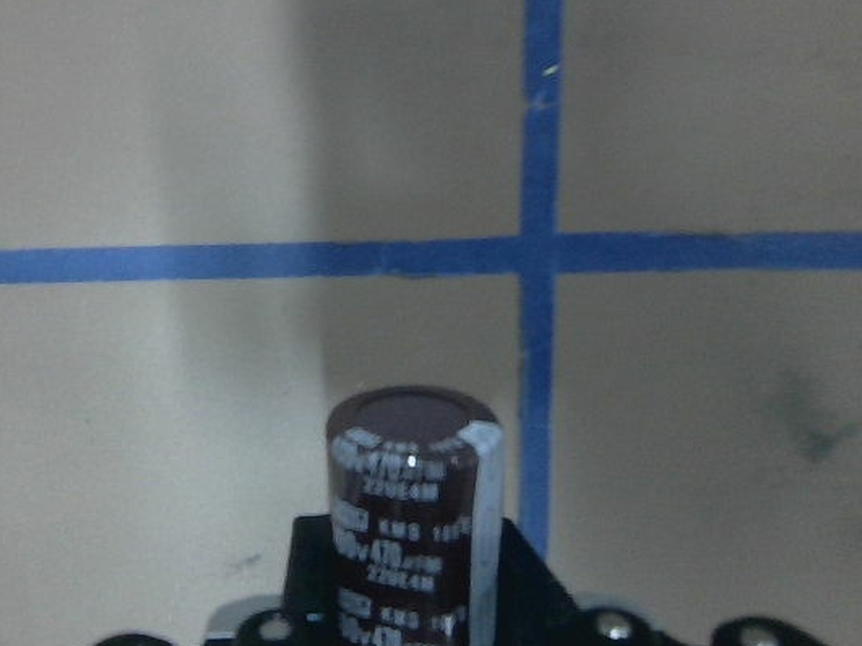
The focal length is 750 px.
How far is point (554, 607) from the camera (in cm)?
11.8
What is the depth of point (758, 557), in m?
0.216
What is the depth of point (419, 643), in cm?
12.6
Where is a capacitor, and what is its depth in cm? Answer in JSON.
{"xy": [416, 461], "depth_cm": 12.4}
